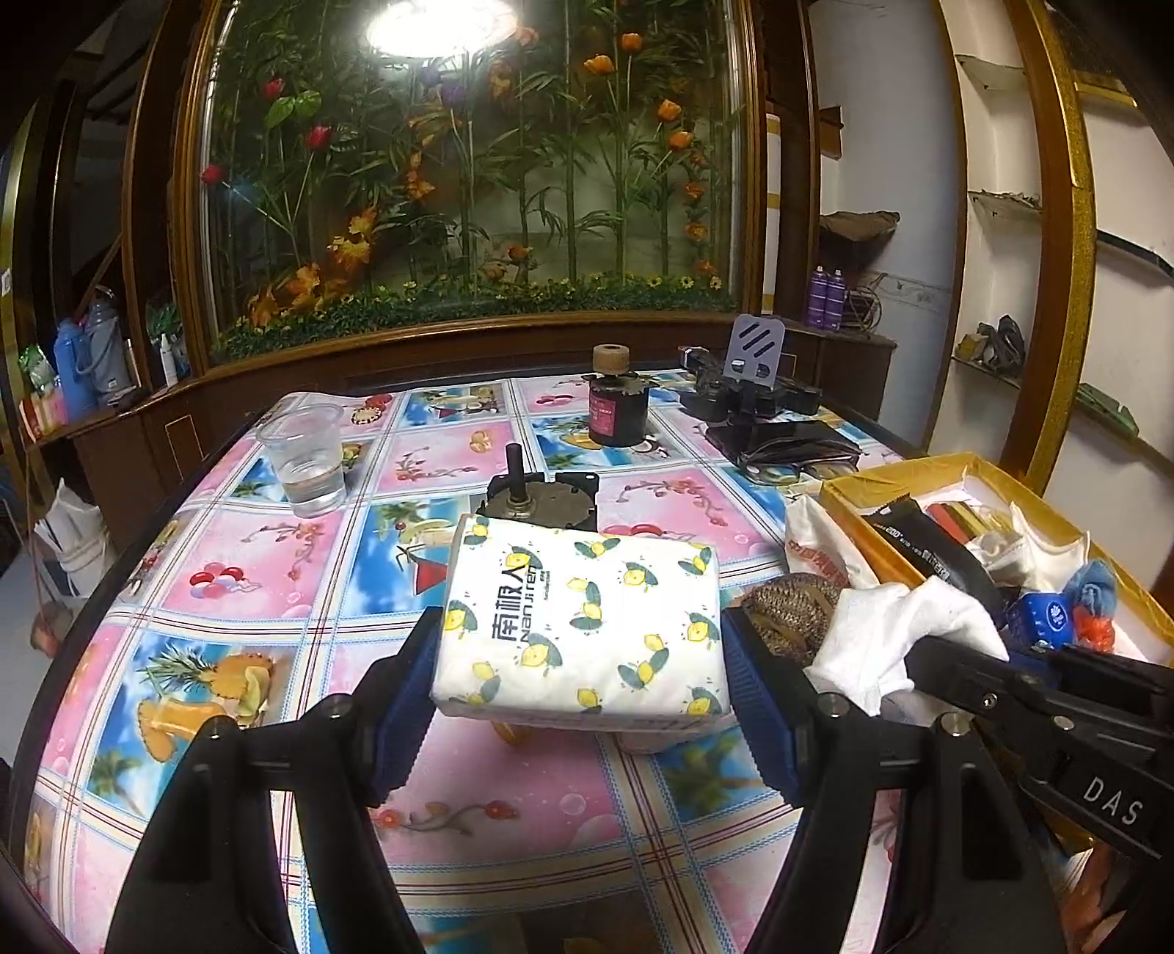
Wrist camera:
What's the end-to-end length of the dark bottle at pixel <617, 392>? 3.8 in
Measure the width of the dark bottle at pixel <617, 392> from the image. 2.1 in
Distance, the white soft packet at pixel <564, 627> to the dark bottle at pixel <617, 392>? 13.0 in
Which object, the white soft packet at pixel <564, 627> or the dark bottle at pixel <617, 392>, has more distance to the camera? the dark bottle
